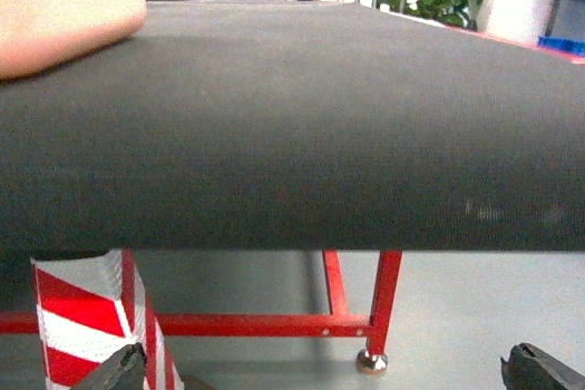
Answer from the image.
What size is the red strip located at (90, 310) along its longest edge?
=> ~112 mm
